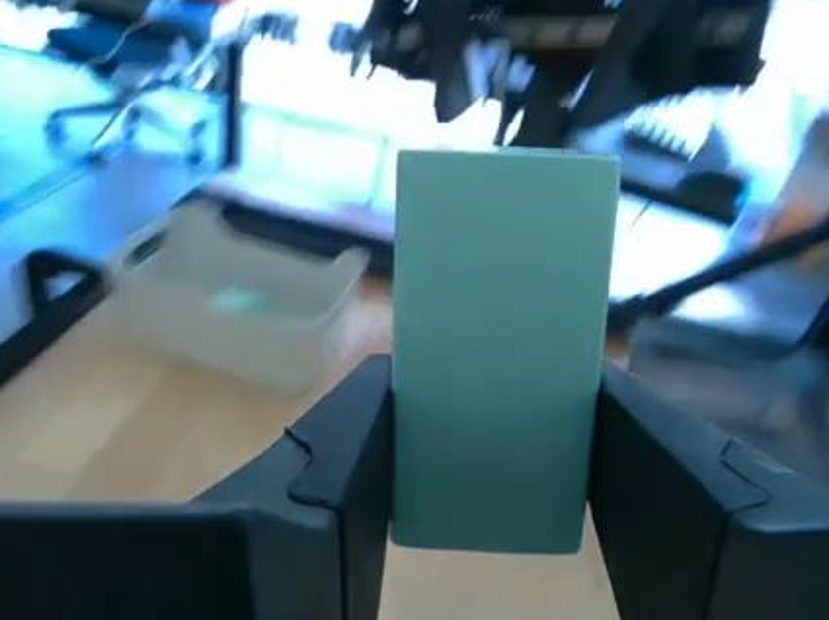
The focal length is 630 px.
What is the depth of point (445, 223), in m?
0.089
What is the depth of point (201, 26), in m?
1.901
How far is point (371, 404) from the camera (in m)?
0.083
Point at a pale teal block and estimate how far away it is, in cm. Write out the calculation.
Location: (506, 215)
Edges: (494, 551), (508, 151)
Size in the image = √((508 − 494)² + (551 − 151)²) = 400 px
Real size ≈ 6.0 cm
Distance from the camera = focal length × real size / size in the image = 630 × 6.0 / 400 = 9.4 cm
